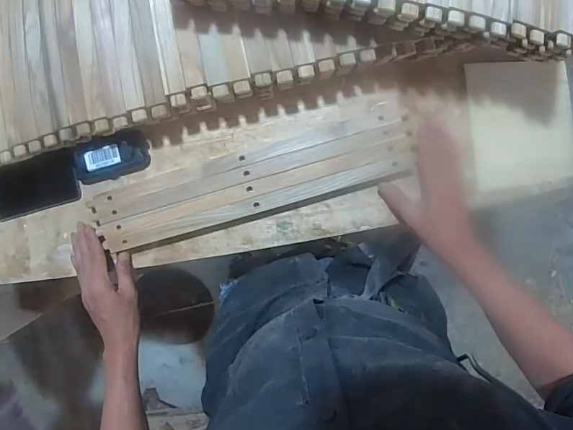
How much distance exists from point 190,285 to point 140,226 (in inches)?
37.21

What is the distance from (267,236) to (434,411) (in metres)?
0.368

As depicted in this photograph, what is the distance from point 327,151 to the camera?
553 mm

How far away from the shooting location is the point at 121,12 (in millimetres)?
464

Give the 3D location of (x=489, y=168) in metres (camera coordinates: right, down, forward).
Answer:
(0.281, -0.061, 0.568)

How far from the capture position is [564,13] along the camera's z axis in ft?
1.235

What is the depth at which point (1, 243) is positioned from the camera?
585 millimetres

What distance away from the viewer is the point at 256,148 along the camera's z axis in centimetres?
55.2

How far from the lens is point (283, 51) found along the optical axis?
474mm

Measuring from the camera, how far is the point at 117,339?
20.65 inches

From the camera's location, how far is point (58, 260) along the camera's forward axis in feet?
1.938

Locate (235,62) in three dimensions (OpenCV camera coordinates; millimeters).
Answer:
(-57, -169, 475)

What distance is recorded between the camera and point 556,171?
1.873ft

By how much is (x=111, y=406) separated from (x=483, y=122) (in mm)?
612

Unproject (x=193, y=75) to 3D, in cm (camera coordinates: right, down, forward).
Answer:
(-10.5, -15.5, 47.5)
